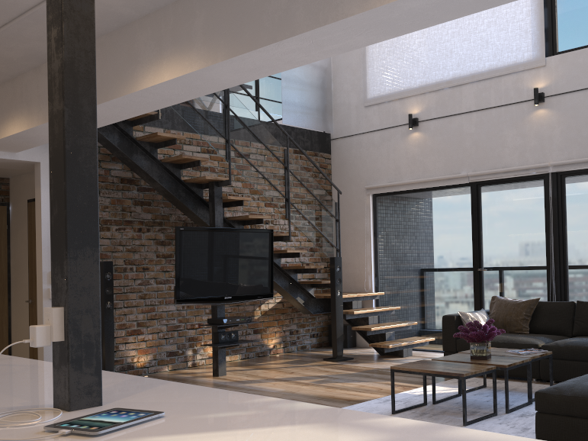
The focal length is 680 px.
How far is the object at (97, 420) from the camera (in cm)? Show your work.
Opposite edges: (45, 429), (163, 412)
True size ≈ 30.8 cm
Size in the image = √((163 − 45)² + (429 − 412)²) = 119 px
Distance from the camera = focal length × true size ÷ size in the image = 680 × 30.8 ÷ 119 = 176.0 cm
